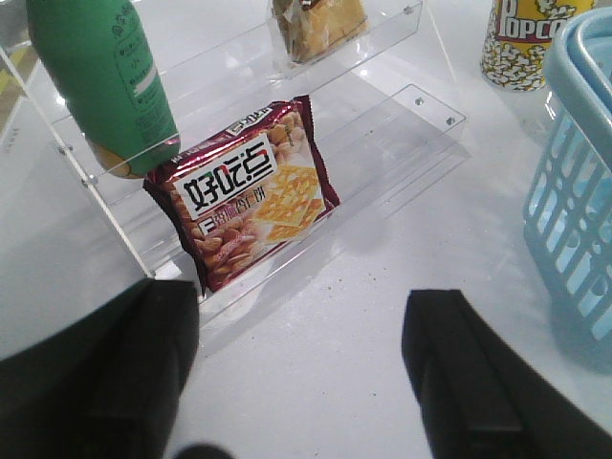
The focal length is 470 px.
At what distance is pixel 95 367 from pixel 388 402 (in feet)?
1.02

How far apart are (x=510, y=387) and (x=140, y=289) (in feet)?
0.25

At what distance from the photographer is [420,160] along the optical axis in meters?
0.50

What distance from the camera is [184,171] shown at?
0.33 m

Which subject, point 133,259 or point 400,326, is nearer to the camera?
point 400,326

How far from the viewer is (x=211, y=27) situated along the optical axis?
674 millimetres

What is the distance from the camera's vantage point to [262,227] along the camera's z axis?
387mm

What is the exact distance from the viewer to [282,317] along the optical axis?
39.5 cm

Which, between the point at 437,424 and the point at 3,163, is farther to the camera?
the point at 3,163

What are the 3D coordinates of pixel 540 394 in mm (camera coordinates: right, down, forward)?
(38, 30, 77)

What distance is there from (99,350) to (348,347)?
0.32 m

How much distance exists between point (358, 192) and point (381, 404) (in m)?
0.20

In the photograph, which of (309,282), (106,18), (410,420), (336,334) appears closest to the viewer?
(106,18)

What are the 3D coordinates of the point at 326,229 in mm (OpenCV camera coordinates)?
(19, 20, 449)

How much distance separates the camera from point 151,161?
0.35 m

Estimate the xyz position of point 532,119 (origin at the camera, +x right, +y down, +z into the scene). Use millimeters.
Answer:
(252, -100, 529)

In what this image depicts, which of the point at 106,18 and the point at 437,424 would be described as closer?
the point at 437,424

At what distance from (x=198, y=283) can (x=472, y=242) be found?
25.2cm

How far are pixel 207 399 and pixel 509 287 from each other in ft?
0.86

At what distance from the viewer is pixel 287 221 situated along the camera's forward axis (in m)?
0.40

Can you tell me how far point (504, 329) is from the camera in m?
0.38

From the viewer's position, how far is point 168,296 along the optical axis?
0.11 meters

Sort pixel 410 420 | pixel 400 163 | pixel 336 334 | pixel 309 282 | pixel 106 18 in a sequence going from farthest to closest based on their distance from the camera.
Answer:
1. pixel 400 163
2. pixel 309 282
3. pixel 336 334
4. pixel 410 420
5. pixel 106 18
